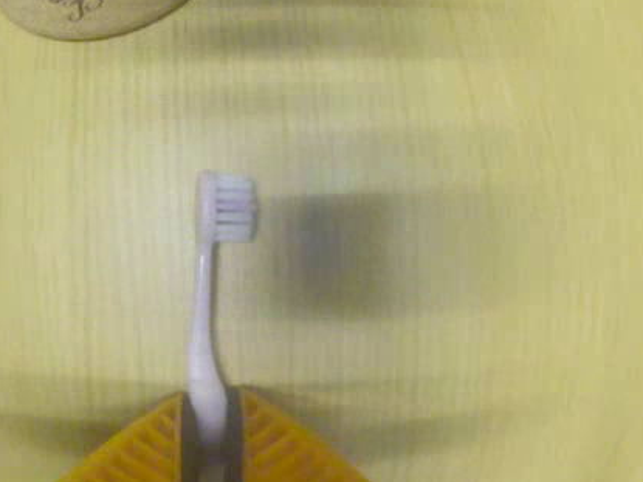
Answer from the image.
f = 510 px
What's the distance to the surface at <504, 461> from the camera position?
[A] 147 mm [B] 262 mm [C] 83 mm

A

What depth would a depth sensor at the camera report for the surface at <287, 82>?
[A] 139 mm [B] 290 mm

A

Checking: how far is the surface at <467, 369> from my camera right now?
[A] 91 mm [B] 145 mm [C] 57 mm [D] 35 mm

B

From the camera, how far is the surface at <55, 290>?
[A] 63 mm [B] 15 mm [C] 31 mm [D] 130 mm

D

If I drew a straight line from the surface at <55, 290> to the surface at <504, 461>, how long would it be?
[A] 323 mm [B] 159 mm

B

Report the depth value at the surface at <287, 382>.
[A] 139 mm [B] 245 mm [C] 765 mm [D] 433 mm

A

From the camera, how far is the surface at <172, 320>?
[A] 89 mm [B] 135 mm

B

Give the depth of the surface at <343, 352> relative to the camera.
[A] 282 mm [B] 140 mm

B

